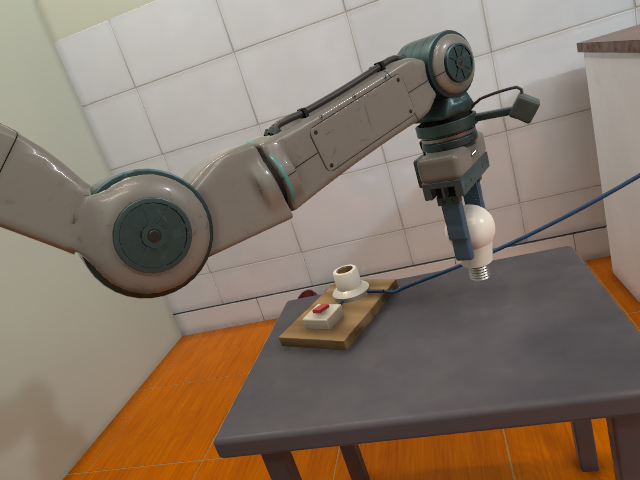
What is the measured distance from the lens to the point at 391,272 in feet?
6.030

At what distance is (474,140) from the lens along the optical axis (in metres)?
0.548

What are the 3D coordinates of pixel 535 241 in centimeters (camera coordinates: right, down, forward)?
(75.0, 0.5, 169.7)

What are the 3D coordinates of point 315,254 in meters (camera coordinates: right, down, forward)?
(-0.017, 0.056, 1.883)

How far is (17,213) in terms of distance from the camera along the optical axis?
0.325 m

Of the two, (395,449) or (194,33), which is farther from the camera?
(194,33)

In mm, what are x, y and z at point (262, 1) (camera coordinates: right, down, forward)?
(-188, -780, 1595)

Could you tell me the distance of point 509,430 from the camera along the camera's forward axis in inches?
42.76

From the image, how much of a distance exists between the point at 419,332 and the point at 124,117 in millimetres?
1537

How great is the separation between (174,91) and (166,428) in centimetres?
114.6

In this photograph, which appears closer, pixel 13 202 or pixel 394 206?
pixel 13 202

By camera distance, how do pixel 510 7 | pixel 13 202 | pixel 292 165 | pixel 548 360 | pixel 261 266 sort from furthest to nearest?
pixel 261 266 → pixel 510 7 → pixel 548 360 → pixel 292 165 → pixel 13 202

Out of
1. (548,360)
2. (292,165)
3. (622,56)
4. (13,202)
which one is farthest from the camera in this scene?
(622,56)

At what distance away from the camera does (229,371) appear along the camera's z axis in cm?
171.5

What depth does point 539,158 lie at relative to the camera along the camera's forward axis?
1607mm

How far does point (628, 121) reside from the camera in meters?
1.155

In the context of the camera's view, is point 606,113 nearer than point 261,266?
Yes

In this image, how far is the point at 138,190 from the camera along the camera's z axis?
14.02 inches

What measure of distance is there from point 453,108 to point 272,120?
1.273 metres

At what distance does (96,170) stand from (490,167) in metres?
1.435

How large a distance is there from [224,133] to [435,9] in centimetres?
82.3

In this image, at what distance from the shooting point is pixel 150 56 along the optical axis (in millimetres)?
1728

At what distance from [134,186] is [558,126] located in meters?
1.540
